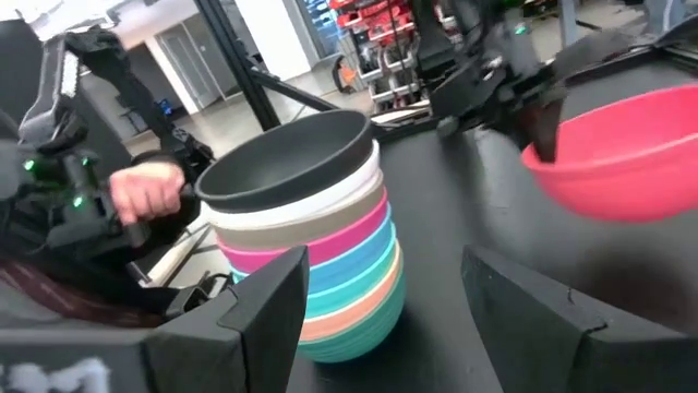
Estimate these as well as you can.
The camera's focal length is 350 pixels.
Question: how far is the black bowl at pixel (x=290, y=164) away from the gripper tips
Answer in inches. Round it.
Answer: 10 in

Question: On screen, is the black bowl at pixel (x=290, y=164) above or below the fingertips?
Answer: above

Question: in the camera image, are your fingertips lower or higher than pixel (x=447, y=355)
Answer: higher

